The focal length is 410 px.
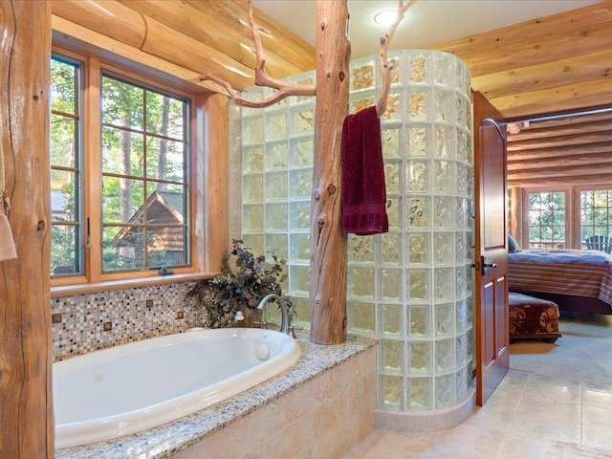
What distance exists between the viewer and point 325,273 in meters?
2.29

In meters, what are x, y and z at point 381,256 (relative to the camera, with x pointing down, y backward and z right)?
(0.16, -2.40, 0.43)

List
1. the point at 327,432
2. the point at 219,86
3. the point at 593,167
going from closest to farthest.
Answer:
the point at 327,432, the point at 219,86, the point at 593,167

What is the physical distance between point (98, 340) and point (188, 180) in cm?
116

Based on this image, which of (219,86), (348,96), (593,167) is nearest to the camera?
(348,96)

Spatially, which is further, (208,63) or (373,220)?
(208,63)

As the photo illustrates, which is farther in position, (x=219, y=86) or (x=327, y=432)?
(x=219, y=86)

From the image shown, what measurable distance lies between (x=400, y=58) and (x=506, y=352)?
2.35m

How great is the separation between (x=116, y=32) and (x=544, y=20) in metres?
2.94

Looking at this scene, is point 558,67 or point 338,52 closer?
point 338,52

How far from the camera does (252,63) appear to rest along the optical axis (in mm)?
3025

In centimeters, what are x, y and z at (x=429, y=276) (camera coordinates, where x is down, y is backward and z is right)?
(27, -234, 70)

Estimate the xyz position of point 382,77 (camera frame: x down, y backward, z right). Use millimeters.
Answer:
(-753, -2061, 382)

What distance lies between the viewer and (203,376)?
7.80 ft

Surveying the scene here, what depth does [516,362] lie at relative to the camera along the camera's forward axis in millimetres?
3527

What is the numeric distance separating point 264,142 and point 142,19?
1010mm

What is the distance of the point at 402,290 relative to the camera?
235 centimetres

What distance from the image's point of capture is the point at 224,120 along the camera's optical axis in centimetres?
282

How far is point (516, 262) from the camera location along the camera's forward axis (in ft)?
17.2

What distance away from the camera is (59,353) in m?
1.99

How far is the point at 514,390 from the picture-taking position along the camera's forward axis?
2926mm

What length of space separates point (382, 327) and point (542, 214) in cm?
774

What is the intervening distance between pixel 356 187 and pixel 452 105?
78cm
